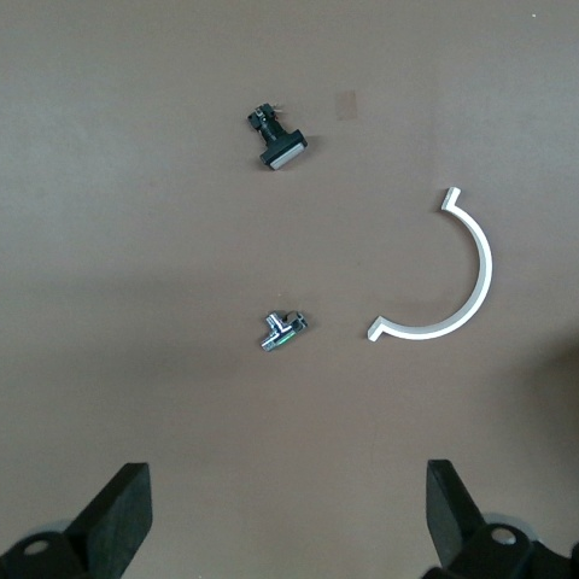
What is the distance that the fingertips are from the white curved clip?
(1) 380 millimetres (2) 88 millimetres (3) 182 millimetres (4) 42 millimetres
1

